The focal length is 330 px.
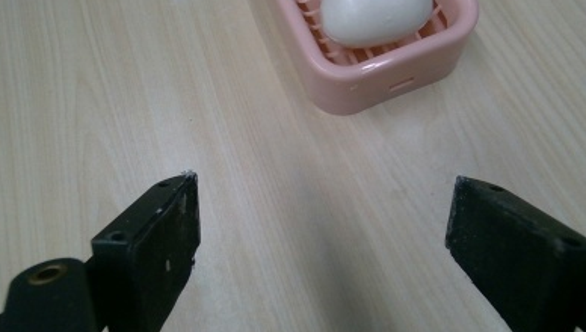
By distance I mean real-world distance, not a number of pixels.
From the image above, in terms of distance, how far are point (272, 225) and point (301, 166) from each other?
0.111ft

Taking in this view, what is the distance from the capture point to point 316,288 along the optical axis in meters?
0.155

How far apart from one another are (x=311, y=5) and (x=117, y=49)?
12.6 centimetres

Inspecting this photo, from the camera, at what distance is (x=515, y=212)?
2.89 inches

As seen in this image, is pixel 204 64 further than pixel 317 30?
Yes

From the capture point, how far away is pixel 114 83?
198 millimetres

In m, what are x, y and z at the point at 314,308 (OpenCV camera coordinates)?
(0.010, 0.067, 0.153)

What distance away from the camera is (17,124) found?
0.197 meters

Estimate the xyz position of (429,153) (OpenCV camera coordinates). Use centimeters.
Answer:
(6.9, -0.7, 16.6)

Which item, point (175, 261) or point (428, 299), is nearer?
point (175, 261)

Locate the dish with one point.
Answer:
(379,50)

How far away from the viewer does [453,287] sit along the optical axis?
0.150 meters

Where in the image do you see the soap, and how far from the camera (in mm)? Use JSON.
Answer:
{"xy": [376, 12], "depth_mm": 142}

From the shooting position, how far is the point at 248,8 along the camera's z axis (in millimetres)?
203

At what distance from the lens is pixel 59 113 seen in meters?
0.196

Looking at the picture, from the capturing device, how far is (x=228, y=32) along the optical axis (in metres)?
0.199

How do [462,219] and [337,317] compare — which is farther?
[337,317]

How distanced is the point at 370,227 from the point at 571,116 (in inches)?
4.54

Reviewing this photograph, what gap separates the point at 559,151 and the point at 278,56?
0.153 meters
